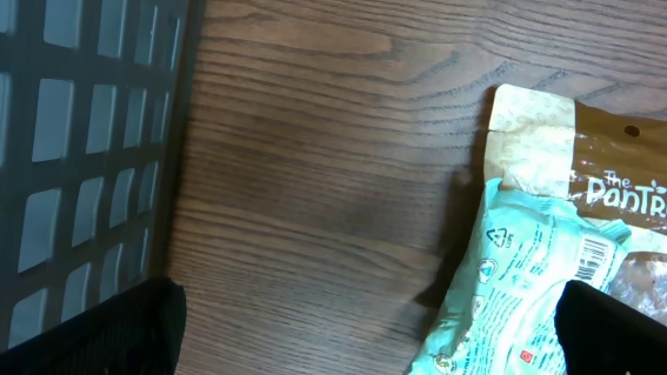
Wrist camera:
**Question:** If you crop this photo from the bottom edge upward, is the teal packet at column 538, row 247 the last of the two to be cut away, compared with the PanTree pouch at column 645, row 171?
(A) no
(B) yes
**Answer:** A

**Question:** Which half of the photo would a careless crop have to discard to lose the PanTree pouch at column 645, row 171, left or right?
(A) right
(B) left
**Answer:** A

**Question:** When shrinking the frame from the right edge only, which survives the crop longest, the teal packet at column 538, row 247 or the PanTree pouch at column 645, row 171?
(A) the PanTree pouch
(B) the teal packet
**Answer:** B

